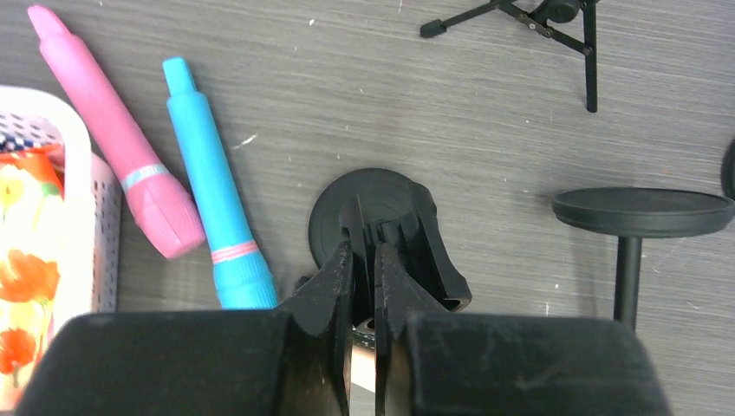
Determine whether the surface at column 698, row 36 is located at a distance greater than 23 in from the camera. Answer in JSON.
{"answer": false}

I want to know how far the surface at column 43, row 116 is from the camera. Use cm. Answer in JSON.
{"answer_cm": 22.6}

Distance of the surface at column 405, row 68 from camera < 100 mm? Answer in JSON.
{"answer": false}

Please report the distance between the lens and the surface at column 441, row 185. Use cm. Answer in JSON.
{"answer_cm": 33.7}

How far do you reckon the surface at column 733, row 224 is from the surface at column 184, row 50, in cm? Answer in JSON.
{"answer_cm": 52.9}

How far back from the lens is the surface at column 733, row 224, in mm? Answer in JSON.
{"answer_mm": 347}

